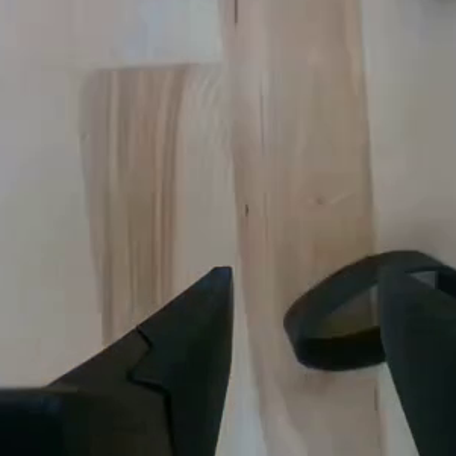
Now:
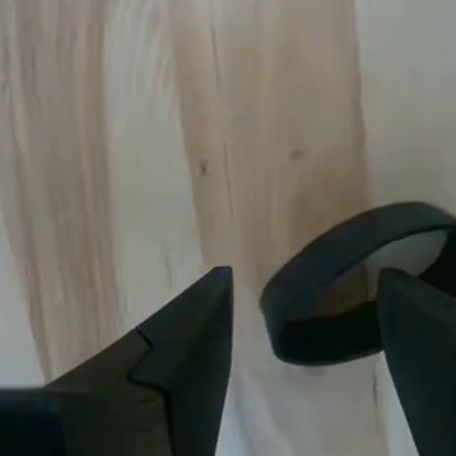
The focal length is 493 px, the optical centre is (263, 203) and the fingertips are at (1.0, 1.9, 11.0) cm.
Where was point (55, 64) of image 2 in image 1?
[142, 127]
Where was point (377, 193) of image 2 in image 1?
[381, 241]
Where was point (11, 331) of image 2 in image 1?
[86, 335]
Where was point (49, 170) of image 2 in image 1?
[130, 205]
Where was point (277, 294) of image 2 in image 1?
[298, 314]
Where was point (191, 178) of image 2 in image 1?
[237, 217]
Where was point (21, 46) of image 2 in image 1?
[119, 113]
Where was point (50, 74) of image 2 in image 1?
[138, 134]
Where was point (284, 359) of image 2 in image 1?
[303, 371]
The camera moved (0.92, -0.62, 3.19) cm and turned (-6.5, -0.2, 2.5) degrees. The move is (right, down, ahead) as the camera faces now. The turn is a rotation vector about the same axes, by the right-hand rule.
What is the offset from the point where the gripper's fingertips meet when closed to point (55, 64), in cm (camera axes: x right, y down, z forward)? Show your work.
In image 1: (142, 127)
Lens distortion: small
With the camera's turn undone = (142, 127) rotated by (6.5, 0.2, -2.5) degrees = (136, 74)
Parallax in x = 136 − 55 = 81 px
Pixels from centre = 136 − 263 = -127 px
Depth = (focal length × move right − pixels from centre × move ahead) / parallax = (493 × 0.92 − (-127) × 3.19) / 81 = (453.56 − (-405.13)) / 81 = 858.69 / 81 = 10.6 cm
Right of the camera = (x − centre x) × depth / focal length = (55 − 263) × 10.6 / 493 = -4.5 cm
Down from the camera = (y − centre y) × depth / focal length = (64 − 203) × 10.6 / 493 = -3.0 cm
Offset = (right, down, depth) − fingertips = (-4.5, -3.0, 10.6) − (1.0, 1.9, 11.0) = (-5.5, -4.9, -0.4) cm
Between the fingers? no
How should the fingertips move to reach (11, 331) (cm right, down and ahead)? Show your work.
In image 1: (86, 335)
Lens distortion: small
With the camera's turn undone = (86, 335) rotated by (6.5, 0.2, -2.5) degrees = (97, 284)
Parallax in x = 97 − 11 = 86 px
Pixels from centre = 97 − 263 = -166 px
Depth = (focal length × move right − pixels from centre × move ahead) / parallax = (493 × 0.92 − (-166) × 3.19) / 86 = (453.56 − (-529.54)) / 86 = 983.1 / 86 = 11.4 cm
Right of the camera = (x − centre x) × depth / focal length = (11 − 263) × 11.4 / 493 = -5.8 cm
Down from the camera = (y − centre y) × depth / focal length = (331 − 203) × 11.4 / 493 = 3.0 cm
Offset = (right, down, depth) − fingertips = (-5.8, 3.0, 11.4) − (1.0, 1.9, 11.0) = (-6.8, 1.1, 0.4) cm
Between the fingers? no
